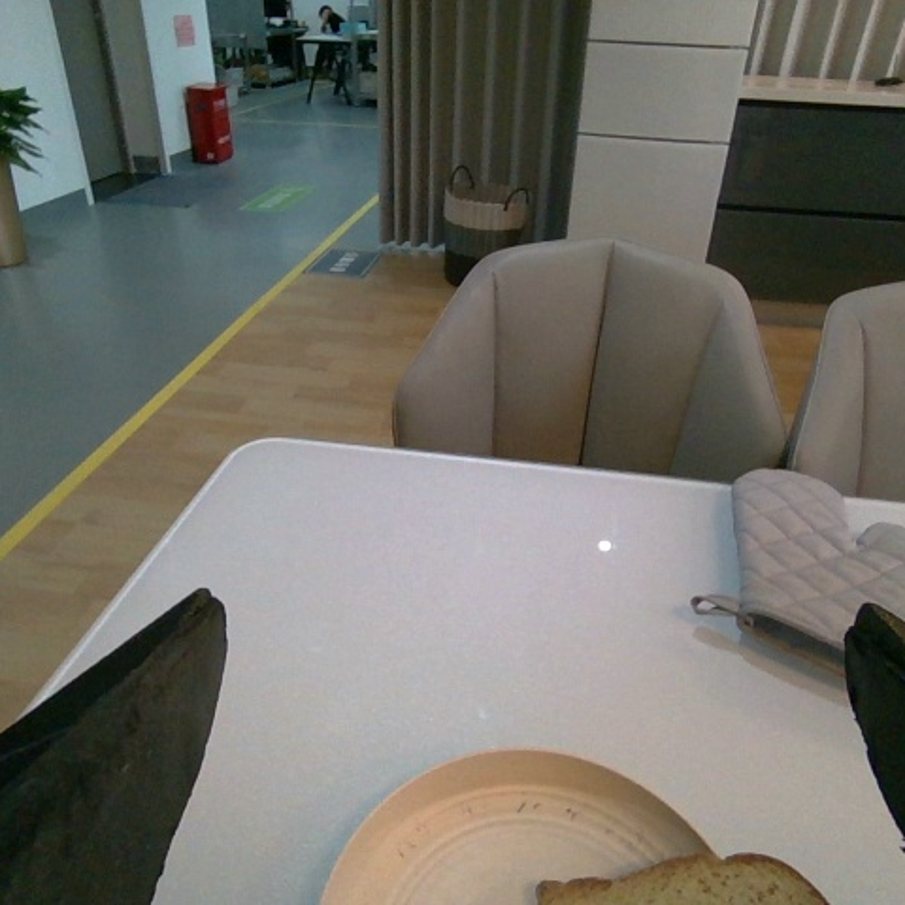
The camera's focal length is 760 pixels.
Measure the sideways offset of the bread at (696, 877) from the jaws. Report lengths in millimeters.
right 114 millimeters
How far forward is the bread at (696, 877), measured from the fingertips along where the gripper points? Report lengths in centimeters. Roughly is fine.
15 centimeters
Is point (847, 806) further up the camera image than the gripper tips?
no
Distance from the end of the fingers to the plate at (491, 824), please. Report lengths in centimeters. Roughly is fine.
38 centimeters
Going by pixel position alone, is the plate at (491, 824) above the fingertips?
no
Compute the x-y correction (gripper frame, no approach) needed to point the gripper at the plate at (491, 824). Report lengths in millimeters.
right 8 millimeters, then down 330 millimeters
